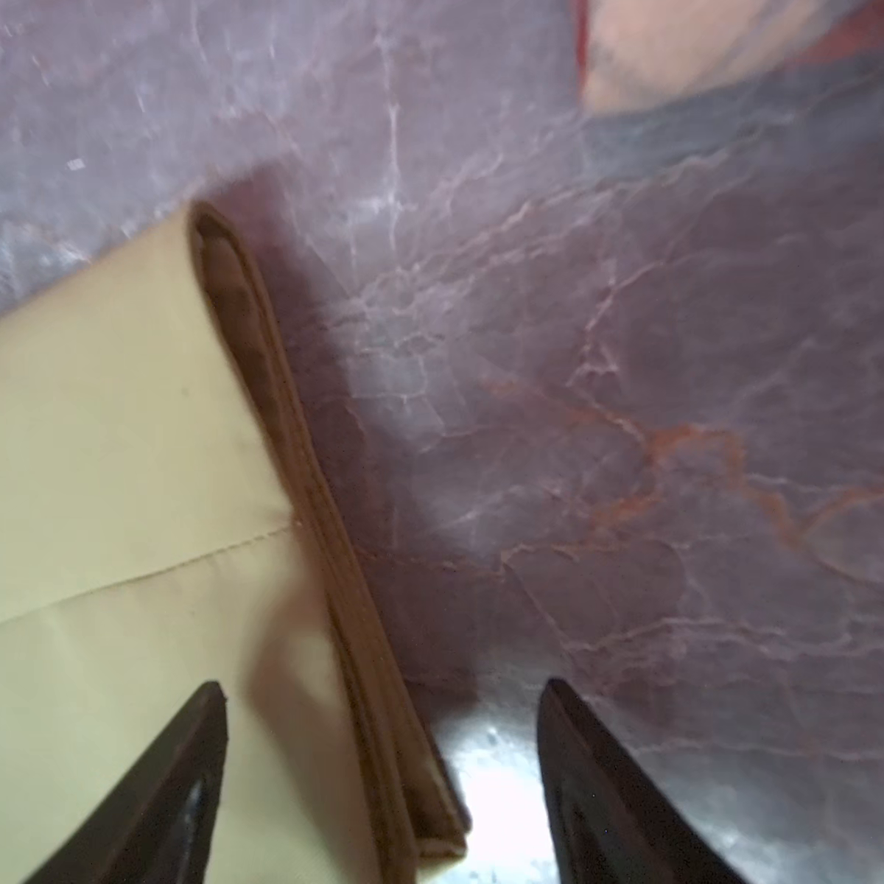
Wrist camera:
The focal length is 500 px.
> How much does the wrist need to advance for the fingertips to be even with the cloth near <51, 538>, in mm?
about 35 mm
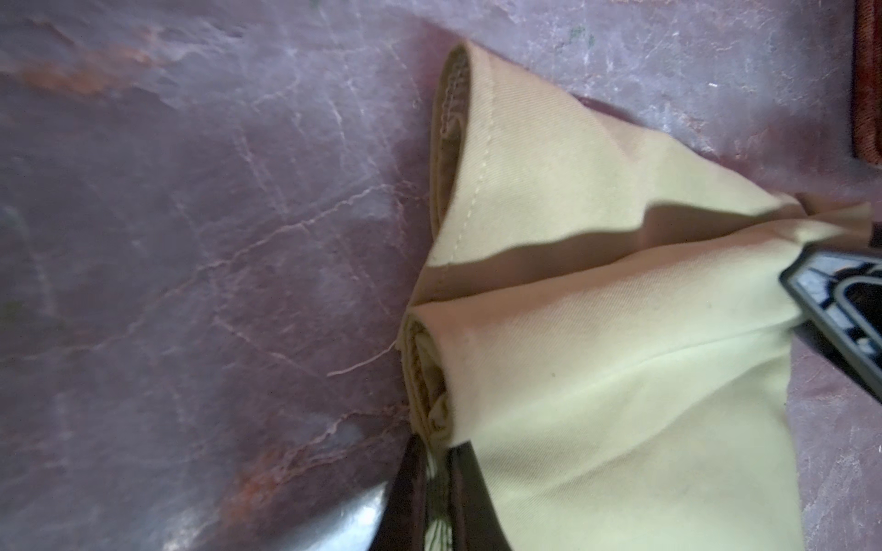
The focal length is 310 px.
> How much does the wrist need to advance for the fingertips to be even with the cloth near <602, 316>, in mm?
about 8 mm
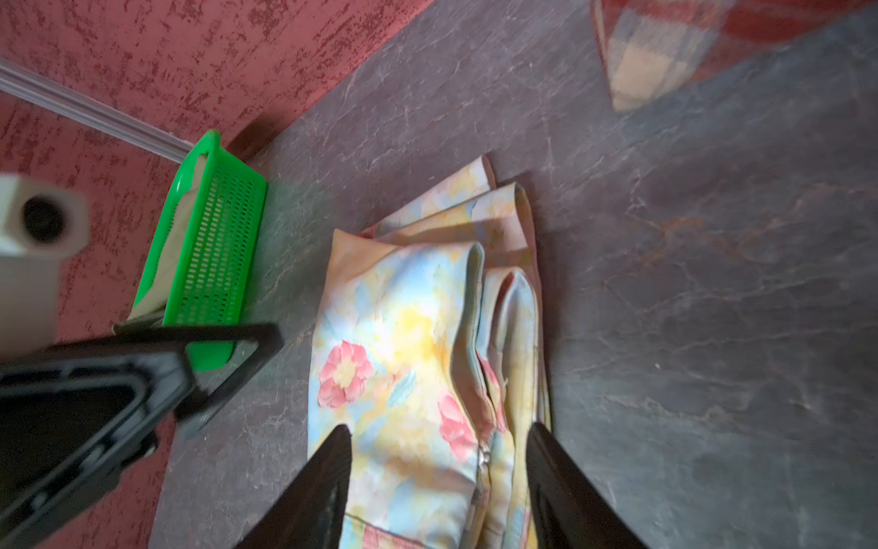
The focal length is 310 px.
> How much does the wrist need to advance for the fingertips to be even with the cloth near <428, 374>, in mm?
about 76 mm
